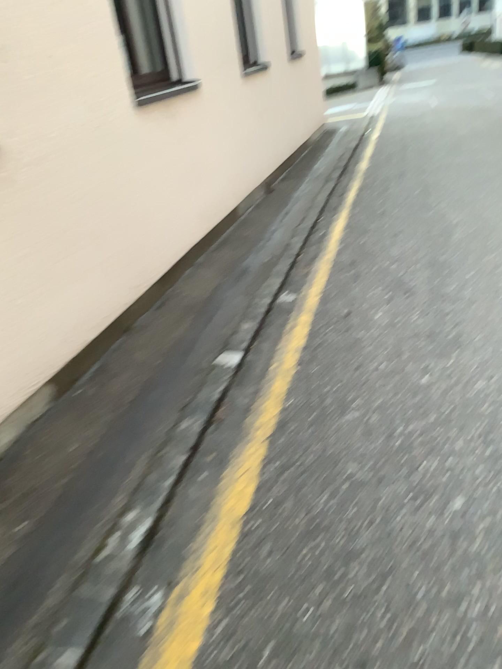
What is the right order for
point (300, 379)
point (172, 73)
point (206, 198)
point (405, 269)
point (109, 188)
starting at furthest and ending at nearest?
point (206, 198) > point (172, 73) > point (405, 269) > point (109, 188) > point (300, 379)

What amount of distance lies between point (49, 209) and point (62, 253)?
0.68ft

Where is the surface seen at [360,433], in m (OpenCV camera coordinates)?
(0.42, 0.40, 2.10)

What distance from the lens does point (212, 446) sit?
2.18 m

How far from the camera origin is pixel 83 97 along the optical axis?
2760mm

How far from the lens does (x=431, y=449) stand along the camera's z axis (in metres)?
1.94

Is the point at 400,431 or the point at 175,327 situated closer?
the point at 400,431

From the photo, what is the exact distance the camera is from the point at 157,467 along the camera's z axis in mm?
2029

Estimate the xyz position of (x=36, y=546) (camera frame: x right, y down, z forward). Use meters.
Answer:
(-0.67, 0.69, 1.75)

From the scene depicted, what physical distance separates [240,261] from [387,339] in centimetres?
159

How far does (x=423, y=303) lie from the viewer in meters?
3.04

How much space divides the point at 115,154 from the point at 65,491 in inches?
73.7

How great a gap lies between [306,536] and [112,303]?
5.84ft

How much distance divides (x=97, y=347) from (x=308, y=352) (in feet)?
3.55

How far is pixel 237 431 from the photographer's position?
7.38ft

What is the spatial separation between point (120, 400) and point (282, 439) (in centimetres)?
78

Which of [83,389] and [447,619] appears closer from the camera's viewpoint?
[447,619]

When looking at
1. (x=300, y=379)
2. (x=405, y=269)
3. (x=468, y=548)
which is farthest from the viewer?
(x=405, y=269)

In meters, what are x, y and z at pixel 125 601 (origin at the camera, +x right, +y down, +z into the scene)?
(-0.35, 0.77, 1.57)

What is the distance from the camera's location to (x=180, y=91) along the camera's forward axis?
3.88 m

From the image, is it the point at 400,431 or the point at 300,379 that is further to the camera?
the point at 300,379

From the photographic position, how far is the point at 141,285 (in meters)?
3.33

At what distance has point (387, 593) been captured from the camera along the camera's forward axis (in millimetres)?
1460
